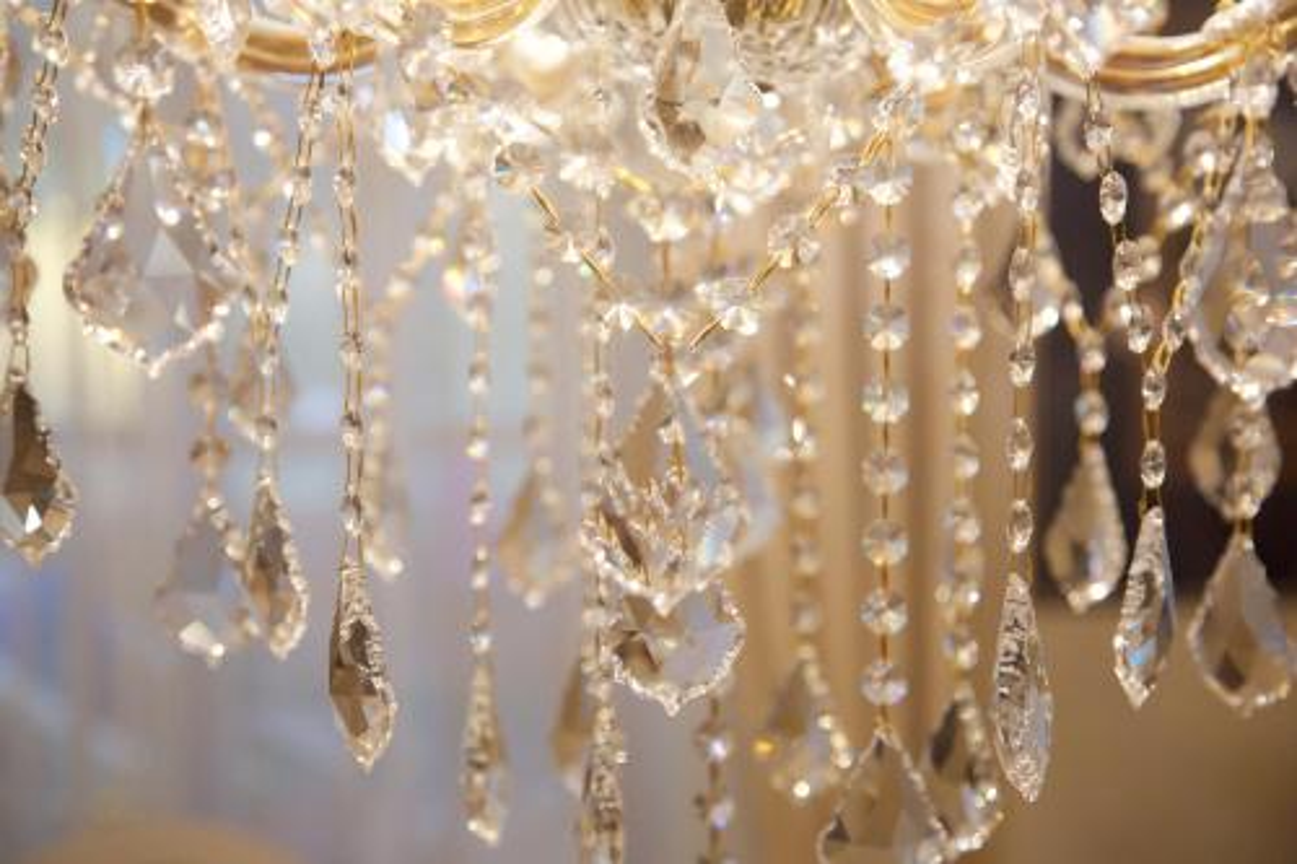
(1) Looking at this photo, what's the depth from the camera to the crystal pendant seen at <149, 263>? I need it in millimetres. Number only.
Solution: 632
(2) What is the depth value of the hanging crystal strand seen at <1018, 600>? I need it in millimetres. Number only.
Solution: 636
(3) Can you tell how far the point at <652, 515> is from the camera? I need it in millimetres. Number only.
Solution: 618
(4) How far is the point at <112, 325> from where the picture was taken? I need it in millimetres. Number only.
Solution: 628
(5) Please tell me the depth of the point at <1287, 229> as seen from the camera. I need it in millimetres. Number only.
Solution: 665
